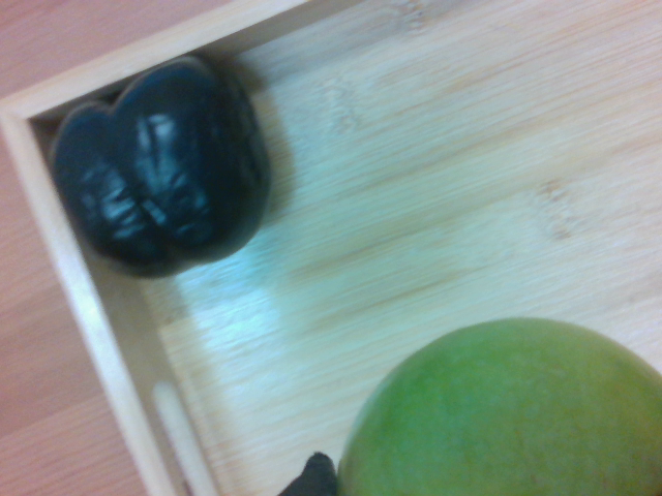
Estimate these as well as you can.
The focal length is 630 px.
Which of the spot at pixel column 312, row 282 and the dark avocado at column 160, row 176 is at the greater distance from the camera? The spot at pixel column 312, row 282
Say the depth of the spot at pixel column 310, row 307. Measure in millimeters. Roughly 224 millimetres
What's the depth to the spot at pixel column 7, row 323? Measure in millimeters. Roughly 235 millimetres
